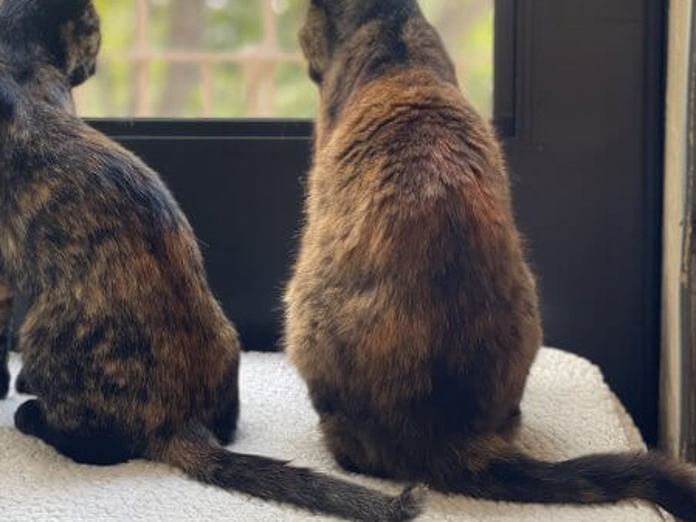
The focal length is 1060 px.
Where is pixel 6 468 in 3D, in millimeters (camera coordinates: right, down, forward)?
(-347, 212, 1102)

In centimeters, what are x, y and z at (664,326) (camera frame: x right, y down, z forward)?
(45, 9, 149)

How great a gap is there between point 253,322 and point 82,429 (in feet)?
1.70

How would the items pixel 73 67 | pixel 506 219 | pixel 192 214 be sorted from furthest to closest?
pixel 192 214, pixel 73 67, pixel 506 219

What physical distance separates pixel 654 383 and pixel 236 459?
735 millimetres

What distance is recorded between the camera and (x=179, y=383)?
1.10 metres

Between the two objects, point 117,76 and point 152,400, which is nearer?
point 152,400

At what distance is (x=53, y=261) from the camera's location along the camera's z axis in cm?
112

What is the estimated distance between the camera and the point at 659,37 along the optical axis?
145 centimetres

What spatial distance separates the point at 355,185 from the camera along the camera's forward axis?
3.52 ft

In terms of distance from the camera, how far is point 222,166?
1.54 meters

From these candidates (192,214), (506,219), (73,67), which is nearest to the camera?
(506,219)

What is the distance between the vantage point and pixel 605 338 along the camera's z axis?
1.54 metres

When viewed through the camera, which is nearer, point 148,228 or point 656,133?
point 148,228

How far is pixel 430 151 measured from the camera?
105cm

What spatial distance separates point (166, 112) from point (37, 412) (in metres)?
0.62

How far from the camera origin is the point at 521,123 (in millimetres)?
1494

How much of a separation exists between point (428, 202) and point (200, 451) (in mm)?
343

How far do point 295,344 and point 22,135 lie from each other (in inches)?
15.1

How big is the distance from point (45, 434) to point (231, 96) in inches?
27.0

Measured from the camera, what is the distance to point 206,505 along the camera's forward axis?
3.27 ft

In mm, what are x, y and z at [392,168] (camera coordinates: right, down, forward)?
(44, -92, 1044)

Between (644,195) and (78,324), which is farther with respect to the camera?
(644,195)
